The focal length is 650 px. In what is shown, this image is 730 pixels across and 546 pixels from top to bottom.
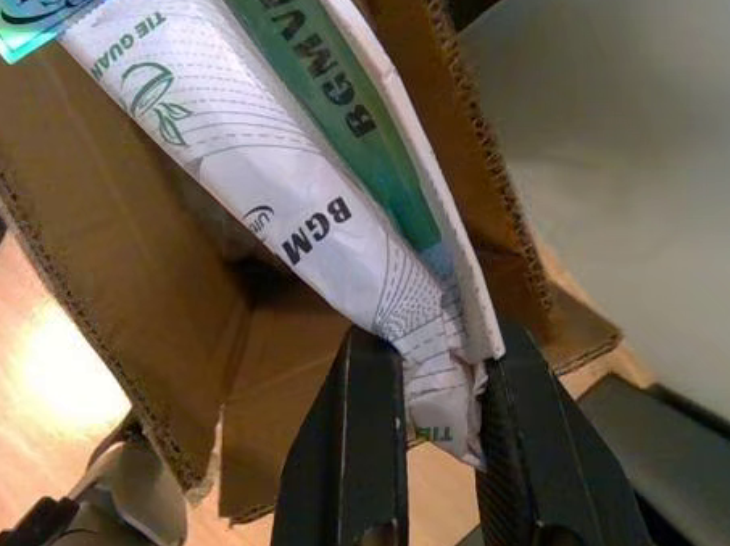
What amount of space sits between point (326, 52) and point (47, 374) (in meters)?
0.649

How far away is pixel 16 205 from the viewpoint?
0.192 m

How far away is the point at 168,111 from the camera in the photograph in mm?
81

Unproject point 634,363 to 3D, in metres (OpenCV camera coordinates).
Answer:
(0.301, 0.101, 0.729)

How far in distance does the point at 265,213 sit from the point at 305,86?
1.9 centimetres

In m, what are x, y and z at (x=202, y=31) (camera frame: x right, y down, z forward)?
(-0.020, -0.030, 0.081)

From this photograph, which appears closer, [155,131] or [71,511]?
[155,131]

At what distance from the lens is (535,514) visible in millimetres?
68

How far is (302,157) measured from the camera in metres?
0.080

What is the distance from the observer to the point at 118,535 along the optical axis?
0.330 m

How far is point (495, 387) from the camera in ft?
0.272

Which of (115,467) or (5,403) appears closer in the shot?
(115,467)

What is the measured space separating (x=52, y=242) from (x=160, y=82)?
147 mm

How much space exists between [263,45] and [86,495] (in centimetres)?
32.4

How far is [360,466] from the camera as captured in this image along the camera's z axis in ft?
0.231

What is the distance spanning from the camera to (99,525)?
328 mm

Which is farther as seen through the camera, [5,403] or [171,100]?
[5,403]

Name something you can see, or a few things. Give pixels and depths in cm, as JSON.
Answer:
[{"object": "box", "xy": [5, 166], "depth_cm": 19.2}]
